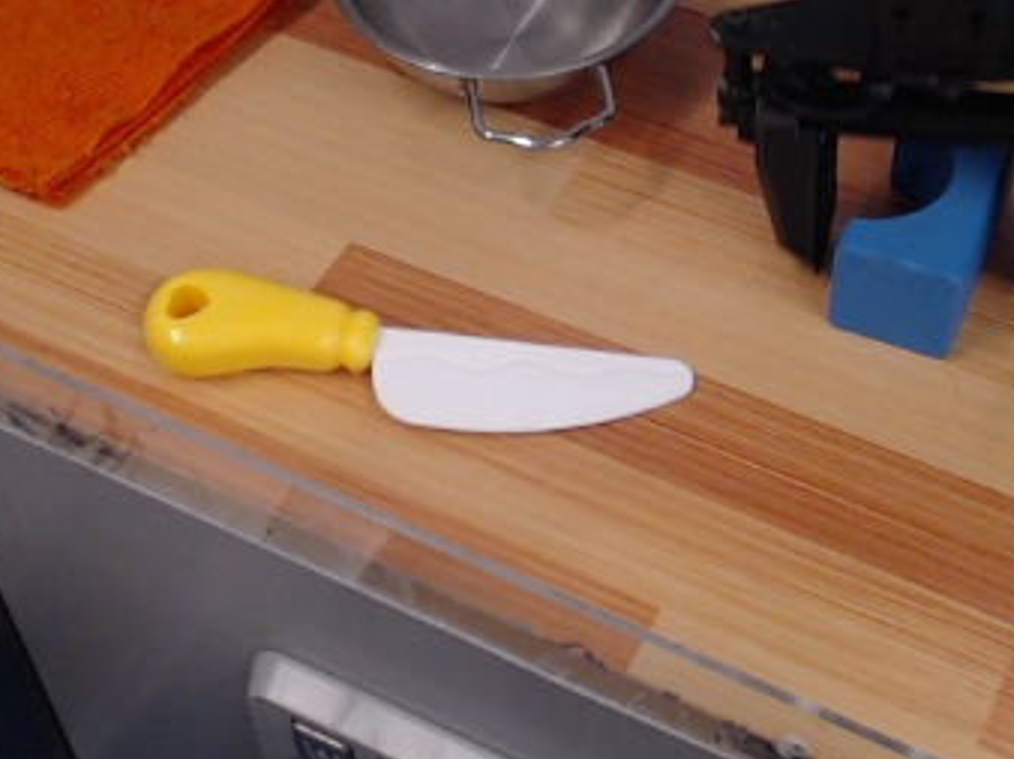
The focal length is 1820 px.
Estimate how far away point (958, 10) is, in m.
0.386
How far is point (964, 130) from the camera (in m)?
0.418
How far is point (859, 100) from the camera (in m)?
0.421
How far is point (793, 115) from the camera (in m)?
0.415
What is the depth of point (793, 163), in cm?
42.4
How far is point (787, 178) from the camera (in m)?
0.427
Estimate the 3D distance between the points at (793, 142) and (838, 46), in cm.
2.6
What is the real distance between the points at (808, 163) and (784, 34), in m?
0.032
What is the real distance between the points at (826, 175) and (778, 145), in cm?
2.8
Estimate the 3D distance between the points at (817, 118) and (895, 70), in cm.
2.5
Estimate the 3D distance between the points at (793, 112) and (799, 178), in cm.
1.9
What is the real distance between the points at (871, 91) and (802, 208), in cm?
3.3
